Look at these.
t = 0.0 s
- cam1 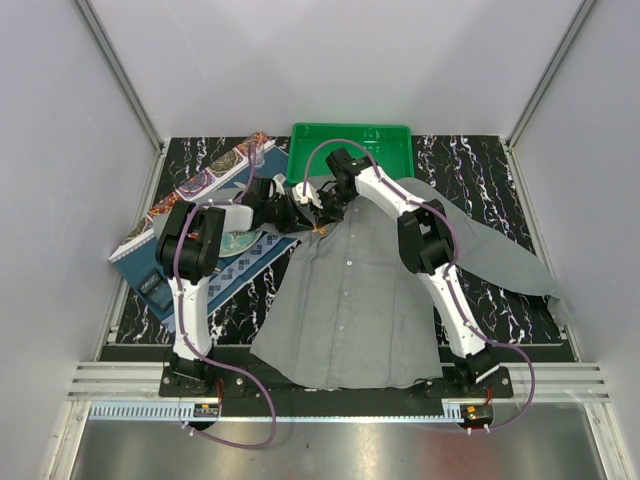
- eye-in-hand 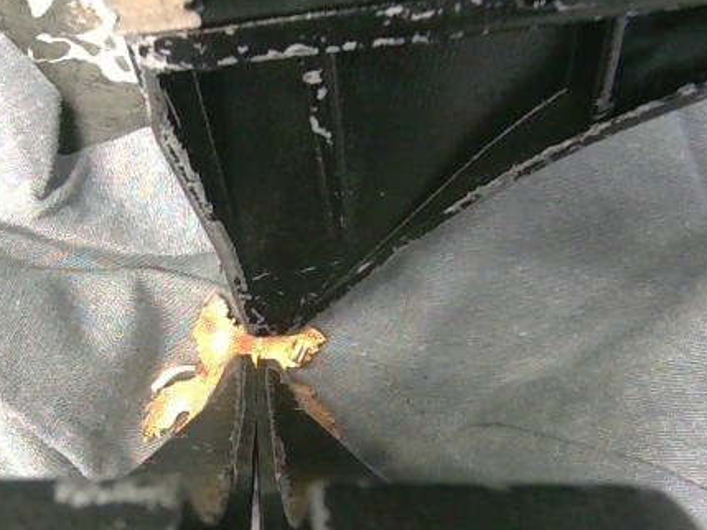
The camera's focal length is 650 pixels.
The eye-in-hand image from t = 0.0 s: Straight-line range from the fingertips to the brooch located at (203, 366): 0.012 m.
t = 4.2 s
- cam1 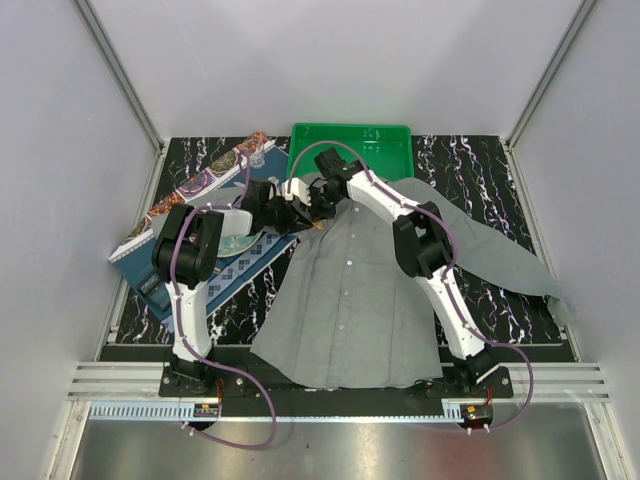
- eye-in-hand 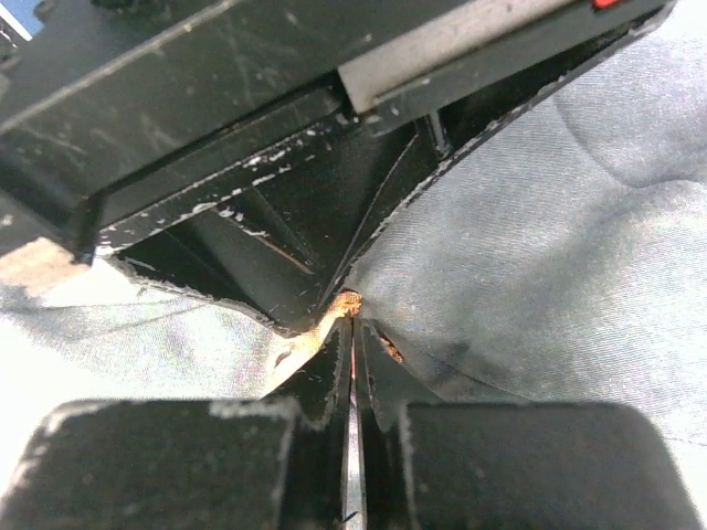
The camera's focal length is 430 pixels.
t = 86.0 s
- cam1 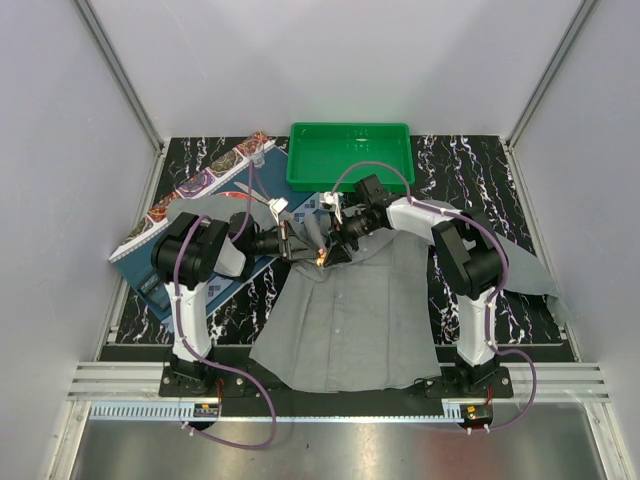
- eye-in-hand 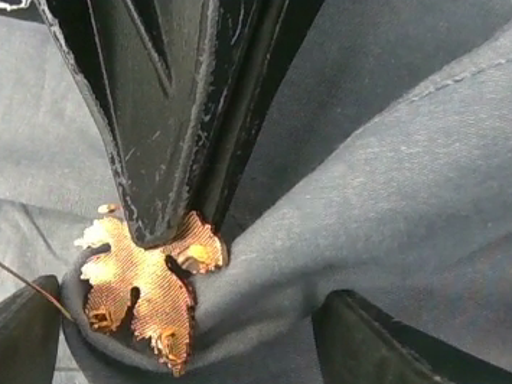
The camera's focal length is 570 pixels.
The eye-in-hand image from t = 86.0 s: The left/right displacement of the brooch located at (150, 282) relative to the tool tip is 0.008 m to the left.
